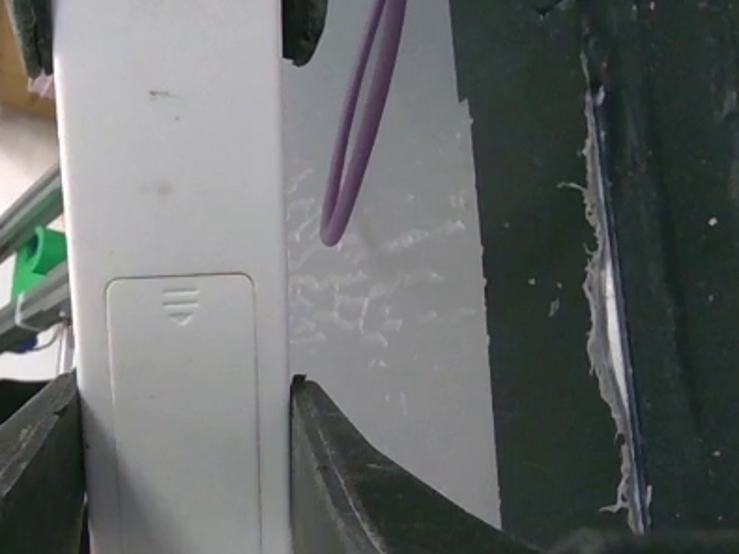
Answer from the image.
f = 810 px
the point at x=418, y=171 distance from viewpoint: 39.6 centimeters
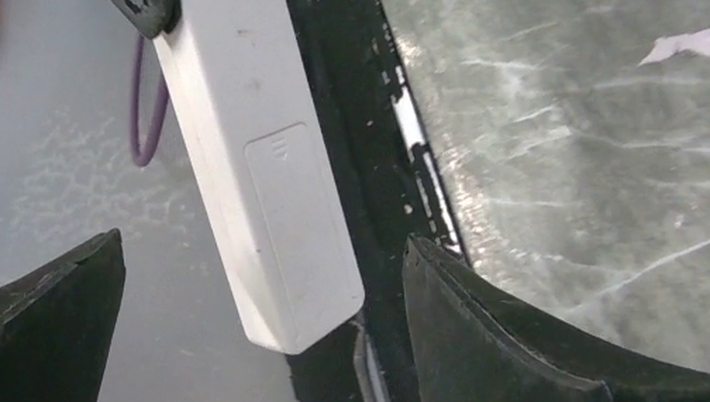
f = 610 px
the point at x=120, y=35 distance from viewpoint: 46.6 centimeters
